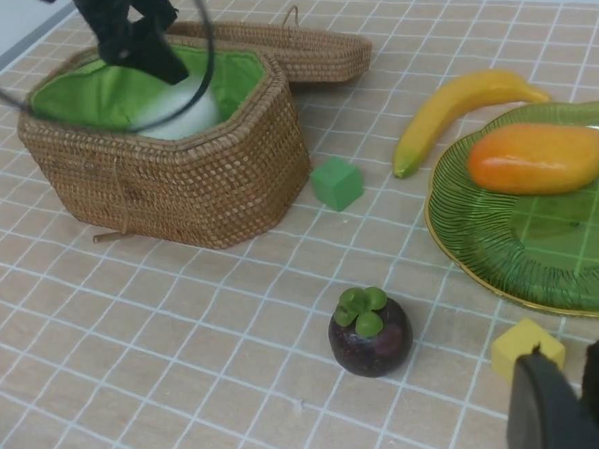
Compared to 40 millimetres, is the mangosteen at [370, 326] wider?
Yes.
How far into the scene is the yellow cube at [525, 335], counting from the camera?
437 millimetres.
